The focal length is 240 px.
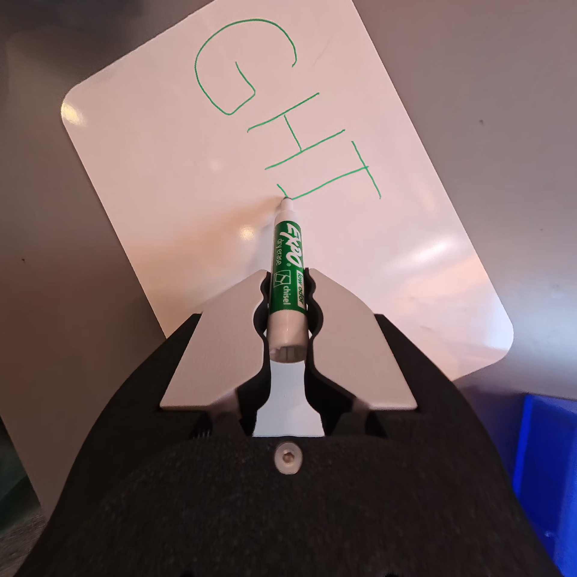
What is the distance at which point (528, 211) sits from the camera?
0.17 m

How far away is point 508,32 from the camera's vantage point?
0.17 m

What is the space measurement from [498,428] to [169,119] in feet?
1.08

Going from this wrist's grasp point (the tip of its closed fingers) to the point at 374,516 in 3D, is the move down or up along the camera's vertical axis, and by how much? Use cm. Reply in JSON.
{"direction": "down", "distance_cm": 4.8}

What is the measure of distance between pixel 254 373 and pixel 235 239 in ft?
0.43

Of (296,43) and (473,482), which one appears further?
(296,43)

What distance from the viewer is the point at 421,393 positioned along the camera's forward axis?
0.216ft

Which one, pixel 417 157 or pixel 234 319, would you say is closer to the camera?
pixel 234 319

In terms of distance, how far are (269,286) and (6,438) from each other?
0.29m

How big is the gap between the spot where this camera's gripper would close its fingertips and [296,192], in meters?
0.07

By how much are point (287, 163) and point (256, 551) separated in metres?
0.19

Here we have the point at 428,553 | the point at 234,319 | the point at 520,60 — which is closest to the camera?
the point at 428,553

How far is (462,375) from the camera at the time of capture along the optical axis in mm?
171

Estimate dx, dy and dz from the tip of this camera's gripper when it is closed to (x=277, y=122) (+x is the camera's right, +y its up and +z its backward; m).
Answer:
(-0.008, 0.114, -0.034)

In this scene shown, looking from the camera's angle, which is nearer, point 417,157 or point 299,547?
point 299,547

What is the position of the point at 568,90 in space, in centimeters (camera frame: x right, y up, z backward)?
(18.8, 13.3, -16.3)

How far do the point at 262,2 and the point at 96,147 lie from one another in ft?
0.54

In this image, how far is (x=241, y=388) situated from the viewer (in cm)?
6.8

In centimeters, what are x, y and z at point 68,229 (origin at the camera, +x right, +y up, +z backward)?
(-17.5, 4.7, -19.2)

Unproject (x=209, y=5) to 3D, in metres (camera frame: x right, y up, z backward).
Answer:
(-0.059, 0.210, -0.180)

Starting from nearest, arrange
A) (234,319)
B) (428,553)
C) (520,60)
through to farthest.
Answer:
(428,553), (234,319), (520,60)

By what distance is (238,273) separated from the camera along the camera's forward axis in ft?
0.60

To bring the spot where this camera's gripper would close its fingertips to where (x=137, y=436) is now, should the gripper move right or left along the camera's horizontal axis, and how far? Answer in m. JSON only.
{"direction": "left", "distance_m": 0.035}

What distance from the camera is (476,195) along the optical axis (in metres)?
0.17

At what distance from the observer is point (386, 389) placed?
0.07m

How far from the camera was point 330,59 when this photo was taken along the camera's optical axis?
6.86 inches

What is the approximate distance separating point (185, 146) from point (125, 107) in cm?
5.7
